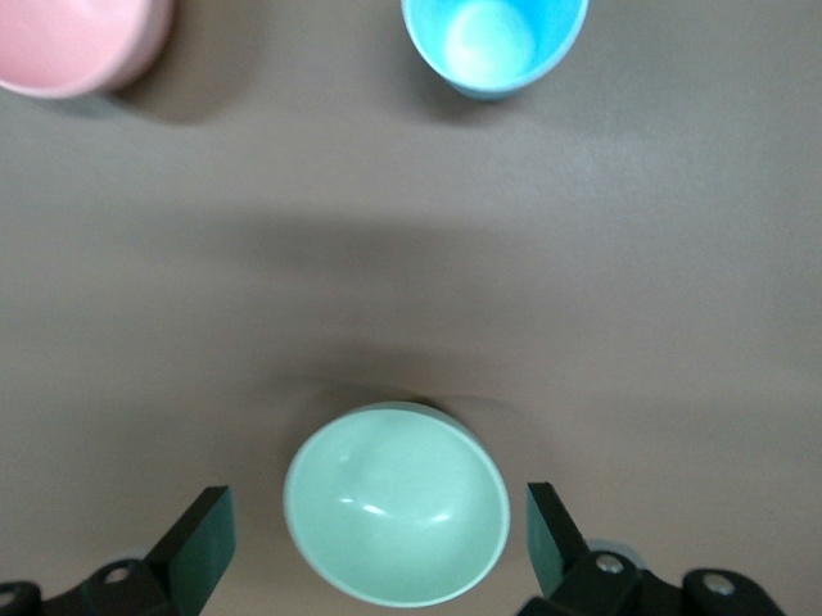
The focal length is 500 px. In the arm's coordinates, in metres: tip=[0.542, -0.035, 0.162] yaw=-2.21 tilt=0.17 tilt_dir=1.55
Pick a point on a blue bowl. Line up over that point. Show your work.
Blue bowl: at (492, 48)
Going straight down, the gripper lands at: (429, 347)
Gap right in the picture ≈ 0.038 m
Gap up in the picture ≈ 0.179 m
Picture right, in the arm's axes = (cos(yaw), sin(yaw)) = (cos(-2.21), sin(-2.21)) = (-0.597, -0.803)
Picture up, in the arm's axes = (-sin(yaw), cos(yaw)) = (0.803, -0.597)
Move = gap right * picture right + gap up * picture up = 0.038 * (-0.597, -0.803) + 0.179 * (0.803, -0.597) = (0.121, -0.137) m
Goal = tip + move = (0.542, -0.035) + (0.121, -0.137) = (0.663, -0.172) m
Distance to move = sqrt(0.121^2 + (-0.137)^2) = 0.183 m
Lined up before moving (within 0.02 m)? 0.183 >= 0.02, so no
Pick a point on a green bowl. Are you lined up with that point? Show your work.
Green bowl: at (398, 512)
Going straight down, the gripper lands at: (429, 347)
Gap right in the picture ≈ -0.020 m
Gap up in the picture ≈ -0.115 m
Picture right, in the arm's axes = (cos(yaw), sin(yaw)) = (cos(-2.21), sin(-2.21)) = (-0.597, -0.803)
Picture up, in the arm's axes = (-sin(yaw), cos(yaw)) = (0.803, -0.597)
Move = gap right * picture right + gap up * picture up = -0.020 * (-0.597, -0.803) + (-0.115) * (0.803, -0.597) = (-0.080, 0.085) m
Goal = tip + move = (0.542, -0.035) + (-0.080, 0.085) = (0.462, 0.050) m
Distance to move = sqrt((-0.080)^2 + 0.085^2) = 0.117 m
Lined up (within 0.02 m)? 0.117 >= 0.02, so no
